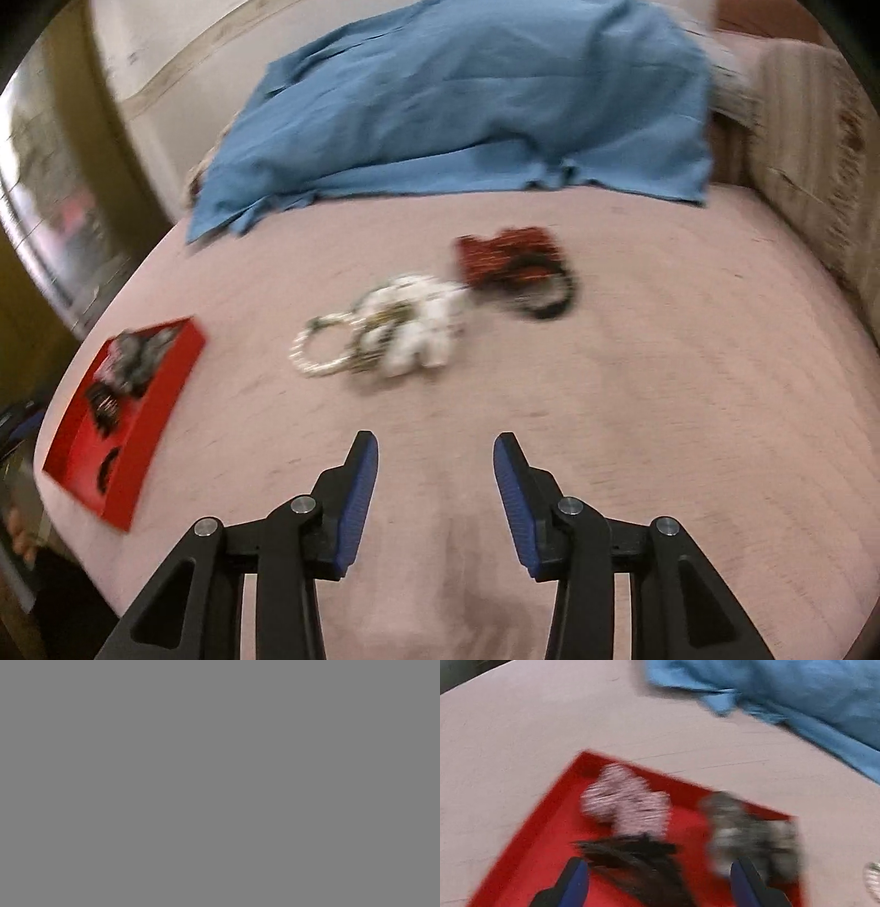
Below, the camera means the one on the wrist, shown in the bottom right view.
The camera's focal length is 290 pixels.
The real width of the plaid scrunchie located at (x=623, y=801) is roughly 2.2 inches.
The grey scrunchie located at (x=750, y=842) and the plaid scrunchie located at (x=623, y=801) sit about 4.5 inches from each other.
The plaid scrunchie located at (x=623, y=801) appears at a camera distance of 9.9 inches.
Seen from the camera, the grey scrunchie located at (x=750, y=842) lies at a depth of 8.9 inches.
